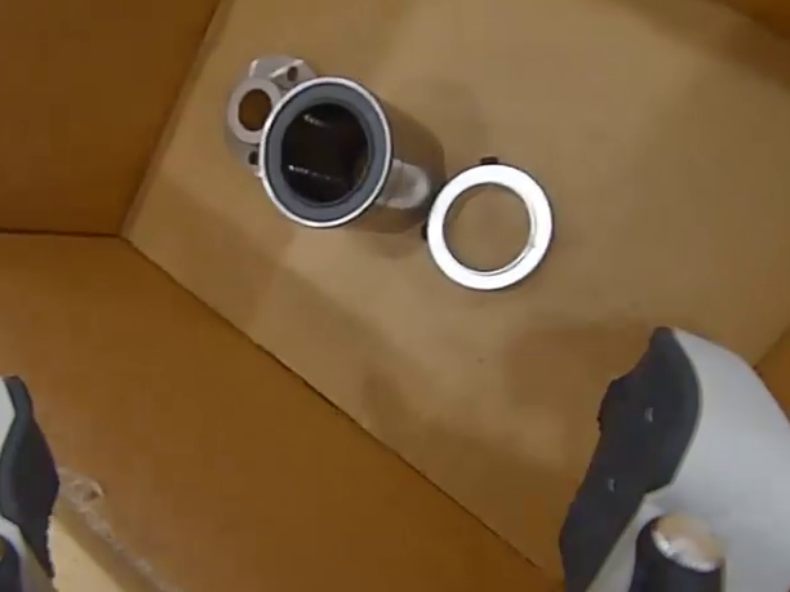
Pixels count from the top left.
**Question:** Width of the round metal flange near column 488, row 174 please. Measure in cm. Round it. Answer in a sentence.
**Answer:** Measured across, the round metal flange near column 488, row 174 comes to 5 cm.

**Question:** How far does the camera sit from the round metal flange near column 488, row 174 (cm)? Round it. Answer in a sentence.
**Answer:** The distance between the lens and the round metal flange near column 488, row 174 is 25 cm.

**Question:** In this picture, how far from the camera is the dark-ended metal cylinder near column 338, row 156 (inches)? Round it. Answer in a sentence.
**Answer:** Measured from the camera, the dark-ended metal cylinder near column 338, row 156 is 9 in away.

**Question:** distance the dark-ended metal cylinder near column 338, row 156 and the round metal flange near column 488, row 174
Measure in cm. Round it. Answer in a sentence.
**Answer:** Taking depth into account, the dark-ended metal cylinder near column 338, row 156 and the round metal flange near column 488, row 174 are 6 cm apart.

